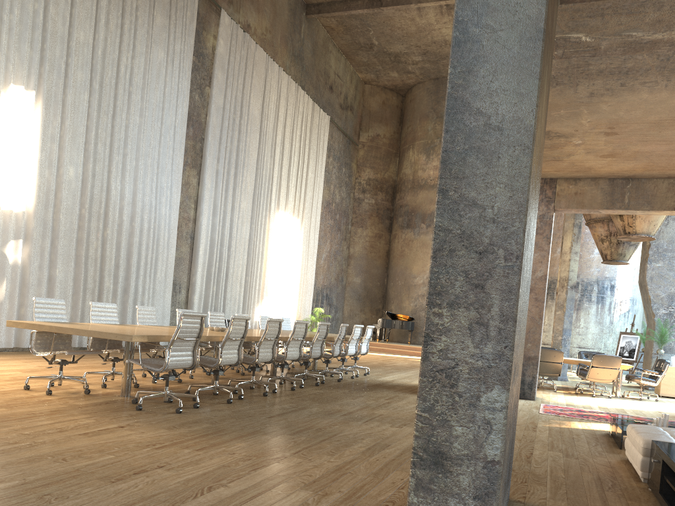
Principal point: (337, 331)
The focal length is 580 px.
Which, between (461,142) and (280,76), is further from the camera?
(280,76)

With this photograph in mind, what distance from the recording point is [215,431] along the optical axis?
5.12 meters

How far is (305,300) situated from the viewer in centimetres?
2137

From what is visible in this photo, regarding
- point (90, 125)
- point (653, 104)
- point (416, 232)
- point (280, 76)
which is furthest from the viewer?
point (416, 232)

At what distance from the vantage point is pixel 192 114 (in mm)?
14247

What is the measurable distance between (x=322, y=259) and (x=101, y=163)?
12.2 metres

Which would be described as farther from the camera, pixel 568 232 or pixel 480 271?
pixel 568 232

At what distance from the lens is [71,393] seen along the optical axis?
6.37 meters

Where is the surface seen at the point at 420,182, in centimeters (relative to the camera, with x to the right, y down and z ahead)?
(354, -633, 2458)

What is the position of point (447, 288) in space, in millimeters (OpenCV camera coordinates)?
(551, -212, 2893)

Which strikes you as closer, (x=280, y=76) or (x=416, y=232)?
(x=280, y=76)

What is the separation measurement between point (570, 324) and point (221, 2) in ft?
40.8

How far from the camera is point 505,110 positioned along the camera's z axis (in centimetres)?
281

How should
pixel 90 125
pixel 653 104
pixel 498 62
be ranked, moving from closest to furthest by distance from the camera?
1. pixel 498 62
2. pixel 653 104
3. pixel 90 125

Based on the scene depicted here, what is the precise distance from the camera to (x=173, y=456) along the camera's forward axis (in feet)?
13.5

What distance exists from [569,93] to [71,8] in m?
8.97

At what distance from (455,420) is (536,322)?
773 centimetres

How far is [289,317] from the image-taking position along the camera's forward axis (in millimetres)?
20191

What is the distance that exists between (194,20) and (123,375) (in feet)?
35.1

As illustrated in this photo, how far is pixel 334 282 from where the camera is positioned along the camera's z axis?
24397 millimetres

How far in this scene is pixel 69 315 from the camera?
36.3 feet

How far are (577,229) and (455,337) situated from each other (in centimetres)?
1418

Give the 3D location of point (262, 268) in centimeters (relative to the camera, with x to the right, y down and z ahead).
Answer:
(-233, -194, 1789)
